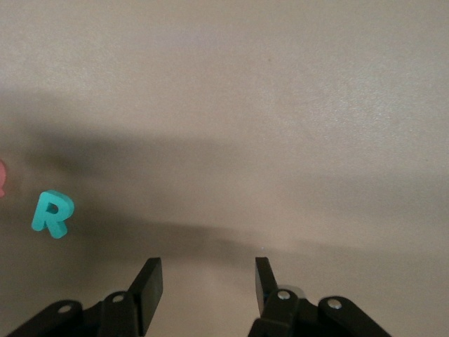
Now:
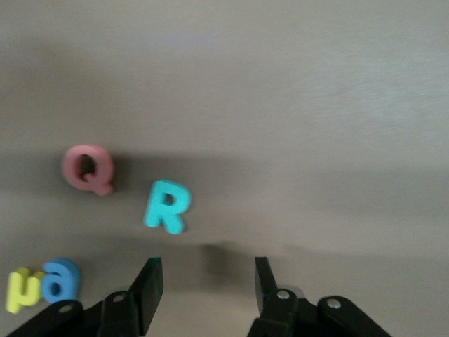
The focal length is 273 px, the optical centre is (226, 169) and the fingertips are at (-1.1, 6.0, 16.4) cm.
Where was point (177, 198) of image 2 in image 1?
[60, 208]
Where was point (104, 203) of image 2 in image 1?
out of view
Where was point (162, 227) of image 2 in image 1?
[47, 230]
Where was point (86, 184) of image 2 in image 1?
out of view
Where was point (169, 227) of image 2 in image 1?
[52, 231]
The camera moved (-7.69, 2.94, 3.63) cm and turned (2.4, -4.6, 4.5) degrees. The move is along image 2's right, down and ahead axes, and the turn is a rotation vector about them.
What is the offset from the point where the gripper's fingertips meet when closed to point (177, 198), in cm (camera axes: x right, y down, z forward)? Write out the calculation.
Match in image 1: (60, 208)
Lens distortion: small
Without the rotation = (60, 208) rotated by (-2.4, 4.6, -4.5) degrees = (91, 229)
Disparity in x = 91 - 177 = -86 px
Pixels from centre = 91 - 226 = -135 px
Depth = (focal length · move right - pixels from centre · move ahead) / disparity = (273 · (-7.69) - (-135) · 3.63) / (-86) = (-2099.37 - (-490.05)) / (-86) = -1609.32 / (-86) = 18.7 cm
Right of the camera = (x - centre x) · depth / focal length = (177 - 226) · 18.7 / 273 = -3.4 cm
Down from the camera = (y - centre y) · depth / focal length = (198 - 169) · 18.7 / 273 = 2.0 cm
Offset = (right, down, depth) - fingertips = (-3.4, 2.0, 18.7) - (-1.1, 6.0, 16.4) = (-2.3, -4.0, 2.3) cm
Between the fingers? no
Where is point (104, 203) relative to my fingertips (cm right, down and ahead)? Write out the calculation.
Match in image 1: out of view, so can't triangulate
Estimated depth ≈ 19.7 cm
Right of the camera = (x - centre x) · depth / focal length = (104 - 226) · 19.7 / 273 = -8.8 cm
Down from the camera = (y - centre y) · depth / focal length = (203 - 169) · 19.7 / 273 = 2.5 cm
Offset = (right, down, depth) - fingertips = (-8.8, 2.5, 19.7) - (-1.1, 6.0, 16.4) = (-7.7, -3.5, 3.3) cm
Between the fingers? no
